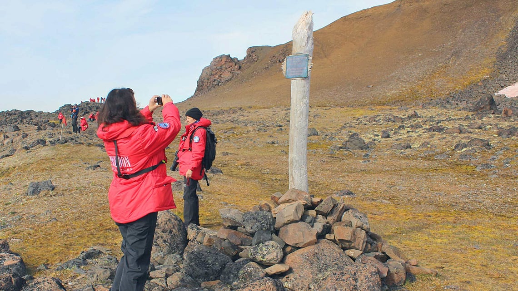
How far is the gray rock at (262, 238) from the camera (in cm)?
622.3
